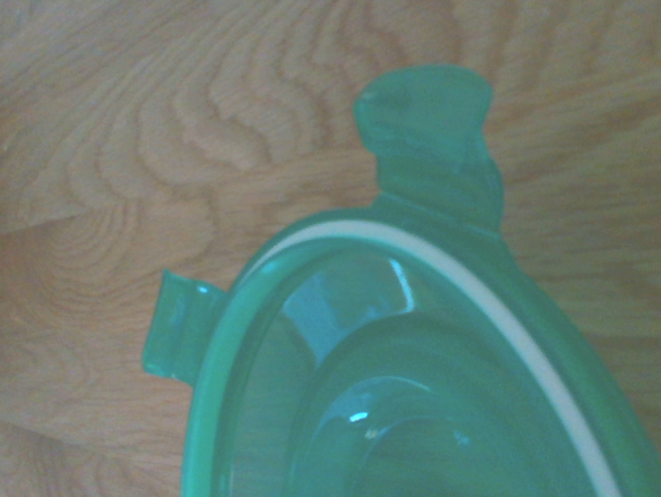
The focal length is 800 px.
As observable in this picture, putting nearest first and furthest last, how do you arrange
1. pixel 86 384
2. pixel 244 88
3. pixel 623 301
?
pixel 623 301 < pixel 244 88 < pixel 86 384

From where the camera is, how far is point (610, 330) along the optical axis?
0.506ft

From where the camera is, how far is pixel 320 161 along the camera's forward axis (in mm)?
224

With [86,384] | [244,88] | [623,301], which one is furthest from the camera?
[86,384]

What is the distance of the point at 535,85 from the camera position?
168mm

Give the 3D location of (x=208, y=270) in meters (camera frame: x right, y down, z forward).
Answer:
(-0.042, 0.008, 0.273)

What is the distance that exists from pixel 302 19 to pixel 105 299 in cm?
16.5

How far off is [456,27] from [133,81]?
6.63 inches

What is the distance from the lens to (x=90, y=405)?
35.3 cm

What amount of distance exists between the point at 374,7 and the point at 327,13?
0.02 metres

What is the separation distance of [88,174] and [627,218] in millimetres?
258

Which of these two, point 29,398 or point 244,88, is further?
point 29,398

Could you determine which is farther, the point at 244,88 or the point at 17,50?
the point at 17,50

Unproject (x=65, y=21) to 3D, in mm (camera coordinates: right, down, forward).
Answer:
(-121, -103, 368)

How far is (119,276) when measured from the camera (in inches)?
12.92

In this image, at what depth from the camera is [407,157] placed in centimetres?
19.6

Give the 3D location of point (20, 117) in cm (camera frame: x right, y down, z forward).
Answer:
(-16.1, -6.8, 41.9)

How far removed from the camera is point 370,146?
20.7 cm

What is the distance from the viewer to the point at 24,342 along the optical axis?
16.54 inches

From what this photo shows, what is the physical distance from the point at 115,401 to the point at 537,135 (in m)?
0.23

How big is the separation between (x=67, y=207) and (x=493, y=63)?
0.822 feet

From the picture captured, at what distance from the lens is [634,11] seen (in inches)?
5.92

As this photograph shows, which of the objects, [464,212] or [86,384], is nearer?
[464,212]
